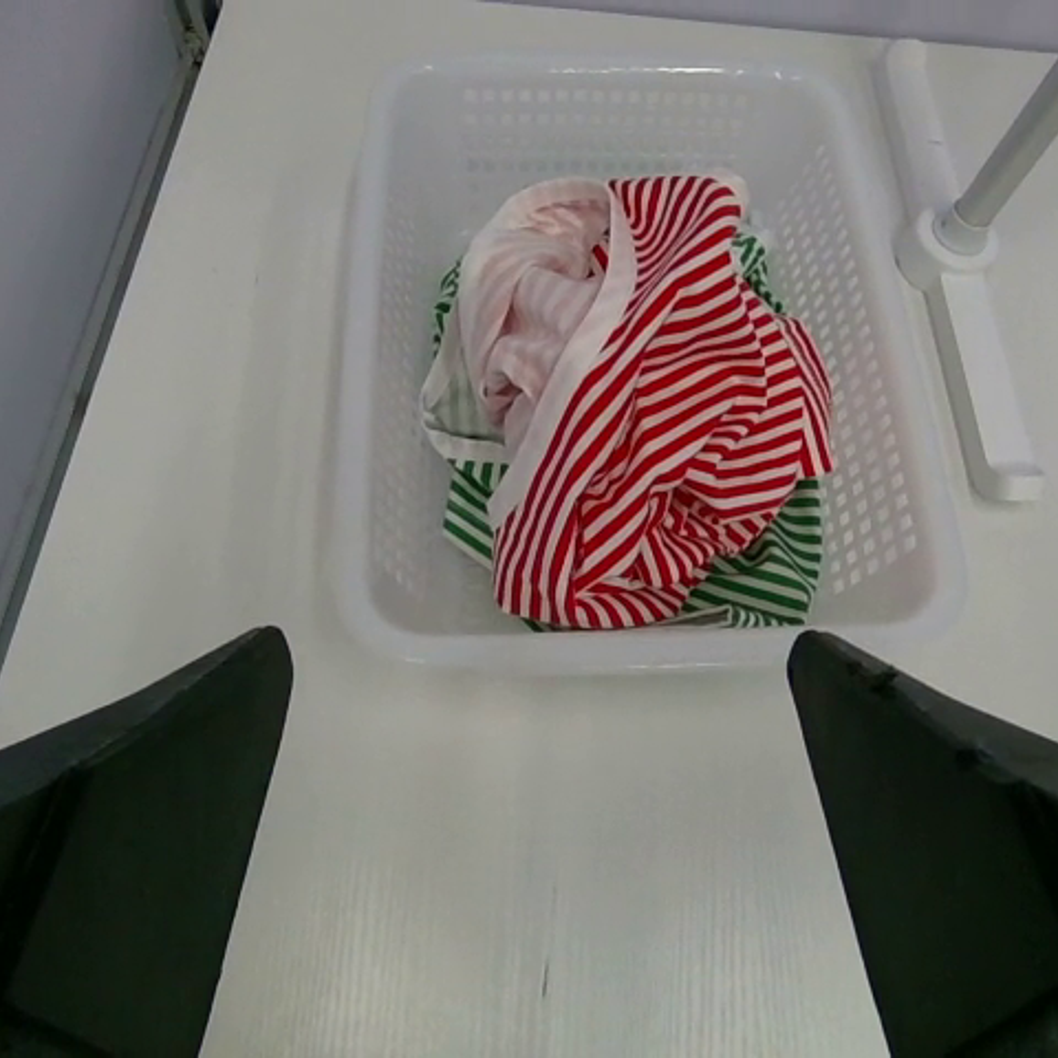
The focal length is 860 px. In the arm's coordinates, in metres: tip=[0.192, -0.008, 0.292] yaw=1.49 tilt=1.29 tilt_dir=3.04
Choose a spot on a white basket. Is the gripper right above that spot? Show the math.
White basket: pixel (470, 131)
Where the gripper would land: (522, 825)
Gap right in the picture ≈ -0.039 m
Gap up in the picture ≈ 0.376 m
Picture right, in the arm's axes = (cos(yaw), sin(yaw)) = (cos(1.49), sin(1.49)) = (0.081, 0.997)
Picture up, in the arm's axes = (-sin(yaw), cos(yaw)) = (-0.997, 0.081)
Move = gap right × picture right + gap up × picture up = -0.039 × (0.081, 0.997) + 0.376 × (-0.997, 0.081) = (-0.378, -0.008) m
Target = tip + move = (0.192, -0.008) + (-0.378, -0.008) = (-0.186, -0.016) m
Distance to move = √((-0.378)² + (-0.008)²) = 0.378 m
Lined up (within 0.02 m)? 0.378 ≥ 0.02, so no
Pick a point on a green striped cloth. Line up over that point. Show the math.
Green striped cloth: pixel (763, 585)
Where the gripper would land: (522, 825)
Gap right in the picture ≈ 0.116 m
Gap up in the picture ≈ 0.111 m
Picture right, in the arm's axes = (cos(yaw), sin(yaw)) = (cos(1.49), sin(1.49)) = (0.081, 0.997)
Picture up, in the arm's axes = (-sin(yaw), cos(yaw)) = (-0.997, 0.081)
Move = gap right × picture right + gap up × picture up = 0.116 × (0.081, 0.997) + 0.111 × (-0.997, 0.081) = (-0.101, 0.125) m
Target = tip + move = (0.192, -0.008) + (-0.101, 0.125) = (0.091, 0.117) m
Distance to move = √((-0.101)² + 0.125²) = 0.161 m
Lined up before moving (within 0.02 m)? 0.161 ≥ 0.02, so no
